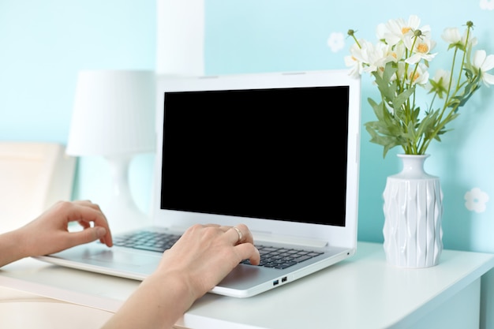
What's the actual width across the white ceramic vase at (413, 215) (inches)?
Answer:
Something like 3.1 in.
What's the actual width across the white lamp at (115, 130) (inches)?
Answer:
Something like 6.0 in.
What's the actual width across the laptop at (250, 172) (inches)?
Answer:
Something like 12.7 in.
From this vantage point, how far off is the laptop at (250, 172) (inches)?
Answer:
Its depth is about 53.4 in.
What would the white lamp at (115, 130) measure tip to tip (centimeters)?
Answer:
I'd guess 28.8 cm.
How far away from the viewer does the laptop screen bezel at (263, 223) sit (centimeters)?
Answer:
I'd estimate 134.0 cm.
